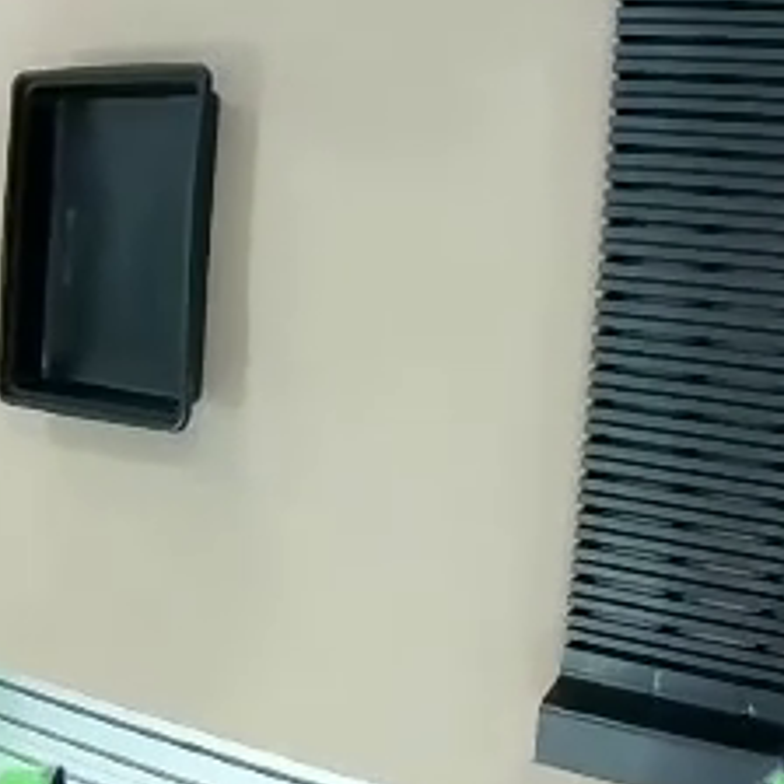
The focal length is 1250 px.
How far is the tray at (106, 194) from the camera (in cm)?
67.3
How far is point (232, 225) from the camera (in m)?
0.644
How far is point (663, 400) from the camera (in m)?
0.526
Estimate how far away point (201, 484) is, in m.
0.677
